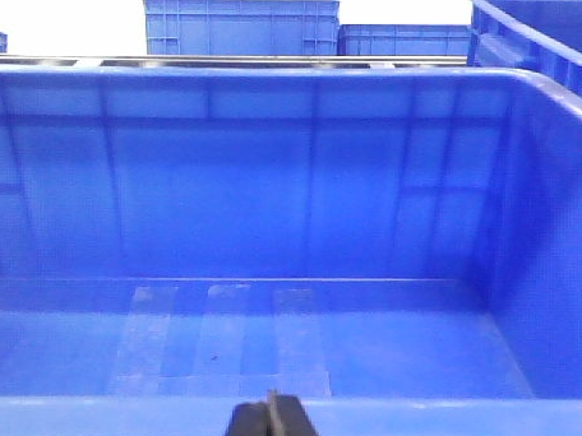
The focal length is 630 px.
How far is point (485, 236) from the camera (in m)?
0.456
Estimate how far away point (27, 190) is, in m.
0.447
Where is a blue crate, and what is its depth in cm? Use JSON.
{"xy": [185, 27], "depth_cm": 142.1}
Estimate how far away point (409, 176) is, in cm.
44.4
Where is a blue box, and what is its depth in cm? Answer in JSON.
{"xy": [517, 27], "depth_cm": 56.8}
